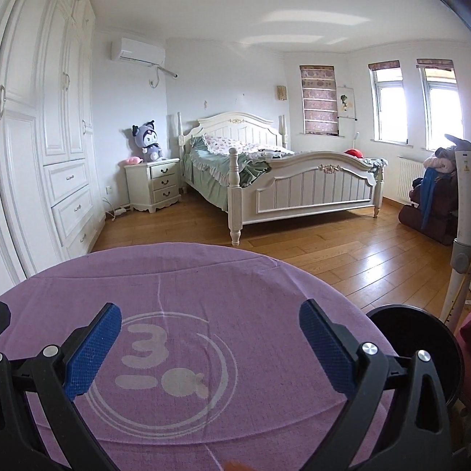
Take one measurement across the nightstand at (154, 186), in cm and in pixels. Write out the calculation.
Physical size ~ 72.7 cm
Endpoints: (127, 191), (182, 182)
Size in the image = sqrt((182 - 127)**2 + (191 - 182)**2) = 56 px
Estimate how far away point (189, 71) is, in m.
2.75
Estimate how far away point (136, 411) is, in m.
0.14
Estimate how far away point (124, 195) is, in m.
2.67
